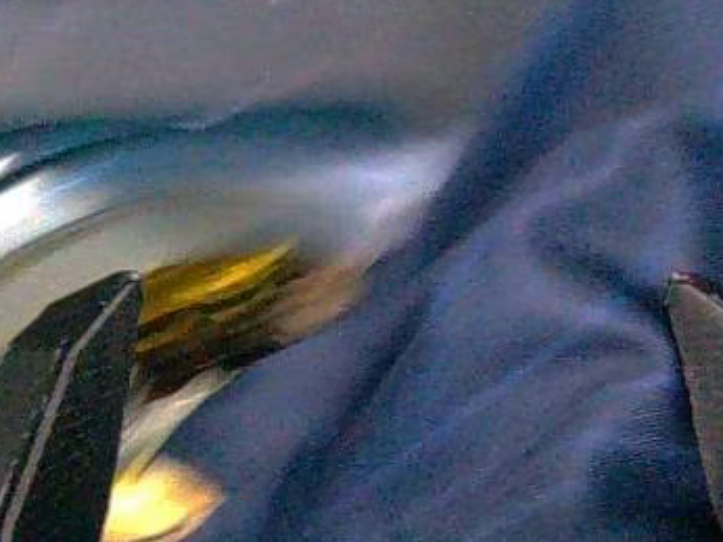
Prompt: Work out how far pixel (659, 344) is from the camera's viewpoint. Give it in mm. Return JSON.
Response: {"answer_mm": 110}

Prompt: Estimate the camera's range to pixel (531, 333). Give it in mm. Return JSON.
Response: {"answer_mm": 110}

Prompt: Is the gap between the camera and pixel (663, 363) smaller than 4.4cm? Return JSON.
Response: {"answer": false}

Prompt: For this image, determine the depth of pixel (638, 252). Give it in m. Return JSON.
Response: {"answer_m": 0.11}

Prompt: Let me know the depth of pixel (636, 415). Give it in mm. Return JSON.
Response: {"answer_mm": 101}

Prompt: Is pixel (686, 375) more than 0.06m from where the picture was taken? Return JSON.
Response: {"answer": true}

